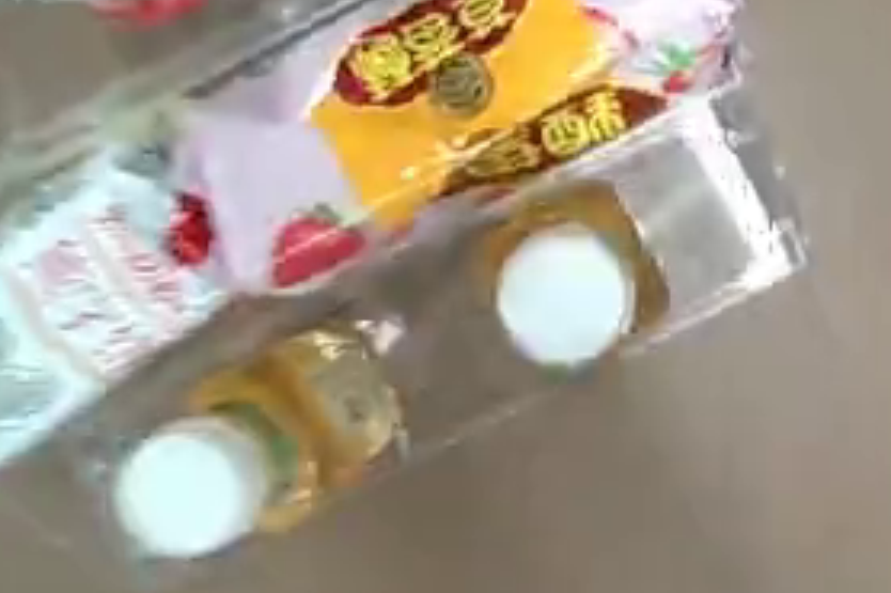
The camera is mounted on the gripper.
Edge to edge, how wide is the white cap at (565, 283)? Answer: About 4.1 centimetres.
